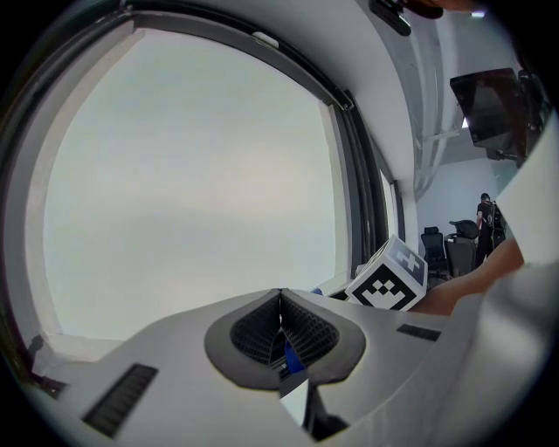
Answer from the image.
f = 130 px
farthest of point (x=233, y=236) and point (x=272, y=259) - Point (x=272, y=259)
farthest of point (x=212, y=141) and point (x=175, y=234) - Point (x=212, y=141)
point (x=218, y=230) depth from viewpoint - 202 mm
